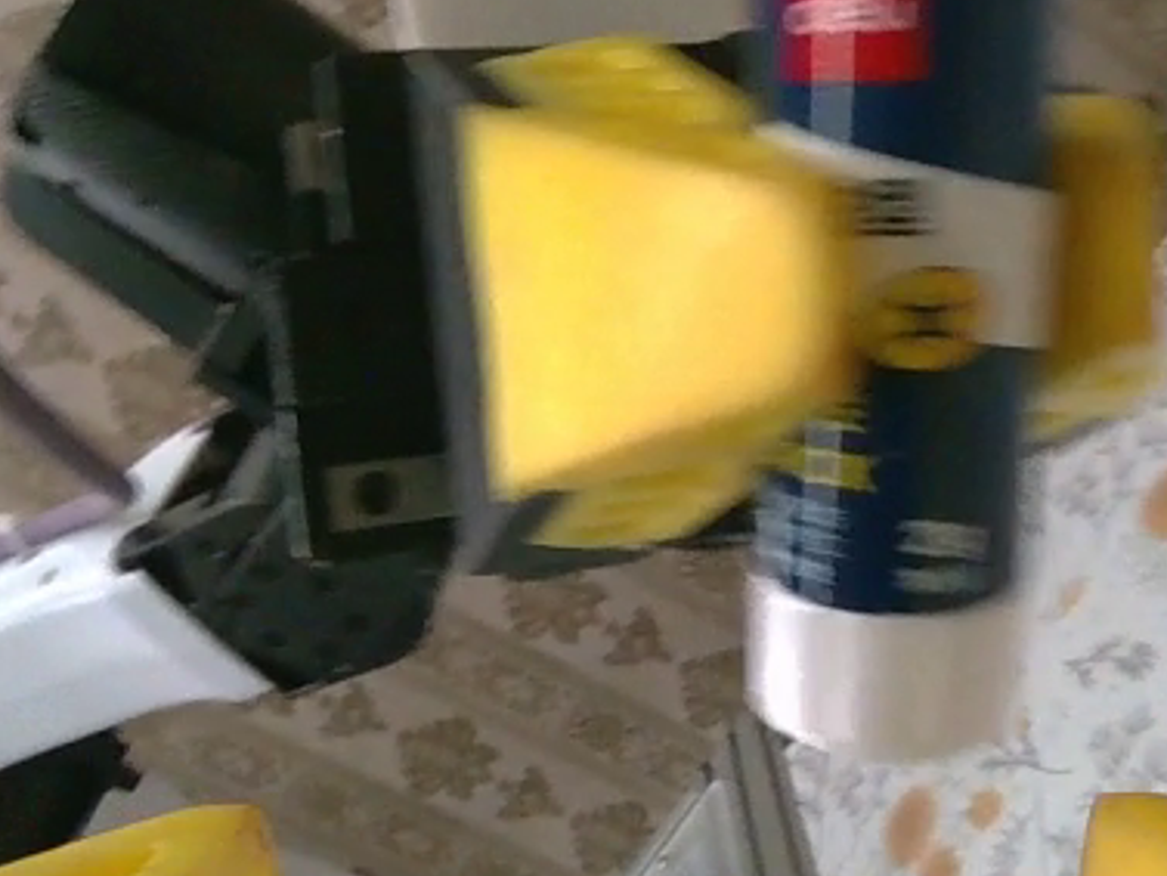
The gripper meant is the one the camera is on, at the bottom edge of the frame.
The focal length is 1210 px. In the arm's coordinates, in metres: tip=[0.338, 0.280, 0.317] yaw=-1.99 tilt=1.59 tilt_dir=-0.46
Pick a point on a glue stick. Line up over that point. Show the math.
Glue stick: pixel (905, 119)
Where the gripper would land: right of the image
Offset right in the image: about 0.053 m, ignoring height (the point only appears left of the landing spot because of the viewpoint)
Offset up in the image: about 0.018 m
Image right, in the arm's axes = (cos(yaw), sin(yaw)) = (cos(-1.99), sin(-1.99)) = (-0.407, -0.913)
Image up, in the arm's axes = (-sin(yaw), cos(yaw)) = (0.913, -0.407)
Move = offset right * image right + offset up * image up = 0.053 * (-0.407, -0.913) + 0.018 * (0.913, -0.407) = (-0.005, -0.056) m
New position = tip + move = (0.338, 0.280) + (-0.005, -0.056) = (0.333, 0.224) m
Length of the move = sqrt((-0.005)^2 + (-0.056)^2) = 0.056 m
Lined up before moving (within 0.02 m)? 0.056 >= 0.02, so no
